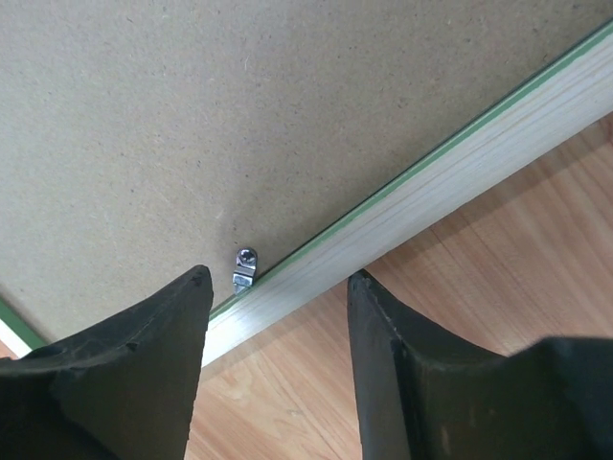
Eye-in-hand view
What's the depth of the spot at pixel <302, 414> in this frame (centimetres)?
about 19.9 centimetres

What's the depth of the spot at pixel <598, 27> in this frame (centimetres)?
about 9.9 centimetres

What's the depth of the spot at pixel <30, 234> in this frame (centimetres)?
about 18.8 centimetres

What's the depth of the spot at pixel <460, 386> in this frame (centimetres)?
about 4.6 centimetres

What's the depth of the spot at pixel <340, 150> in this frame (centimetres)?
about 12.9 centimetres

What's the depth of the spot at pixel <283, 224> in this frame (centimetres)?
about 14.6 centimetres

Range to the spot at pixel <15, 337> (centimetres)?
about 21.3 centimetres

